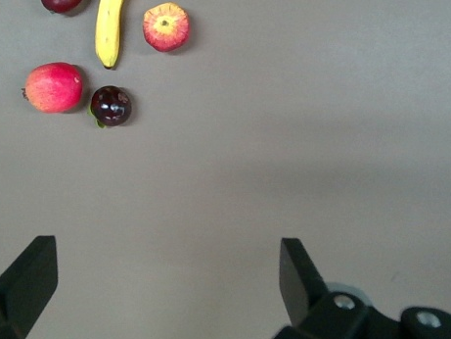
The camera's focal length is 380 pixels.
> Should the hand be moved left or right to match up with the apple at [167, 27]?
left
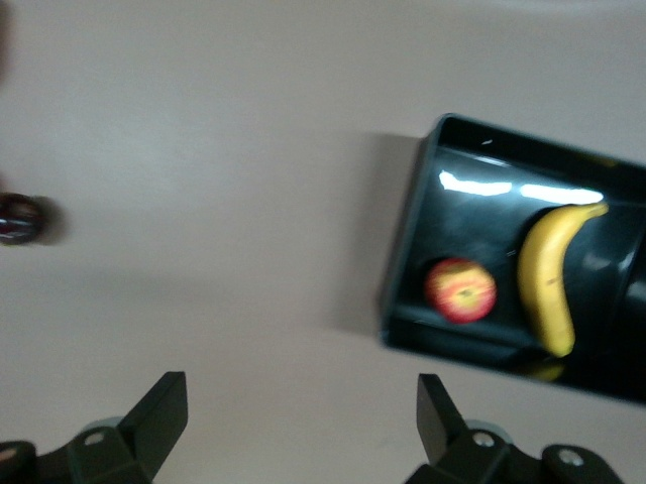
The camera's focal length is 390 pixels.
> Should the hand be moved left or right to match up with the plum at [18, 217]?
left
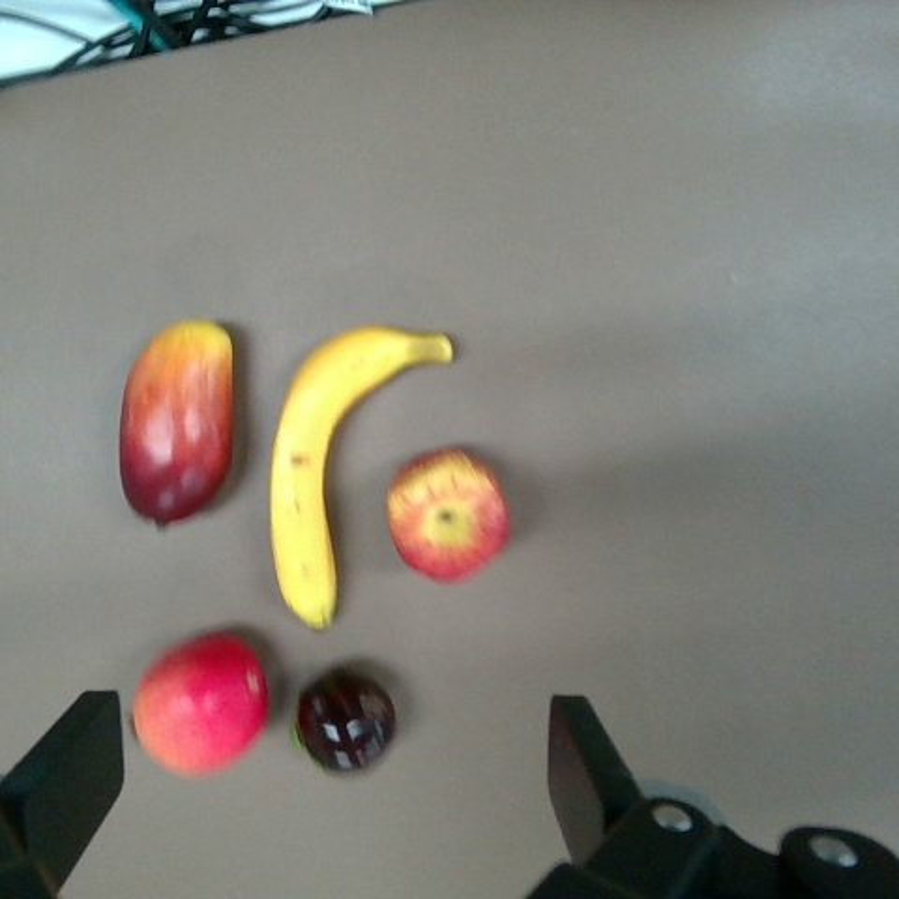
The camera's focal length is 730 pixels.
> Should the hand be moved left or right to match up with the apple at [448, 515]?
right
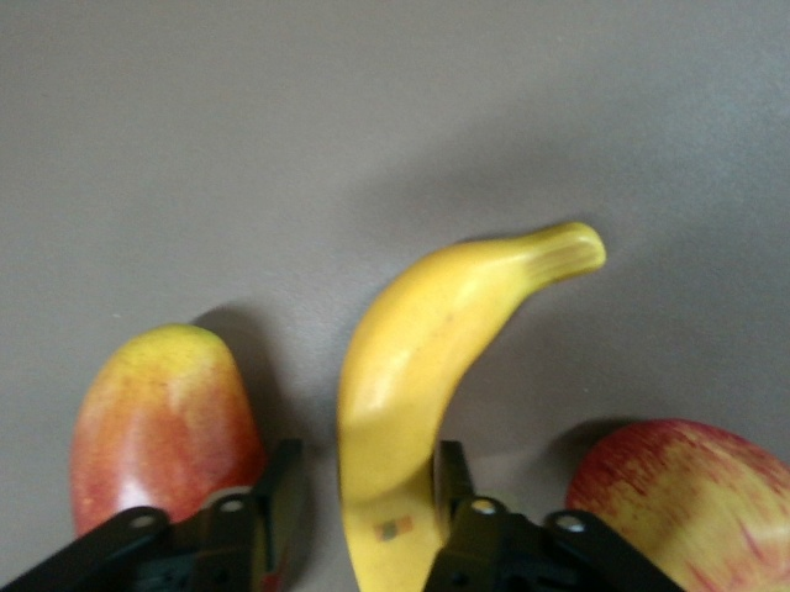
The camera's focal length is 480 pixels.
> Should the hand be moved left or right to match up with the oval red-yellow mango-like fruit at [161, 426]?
left
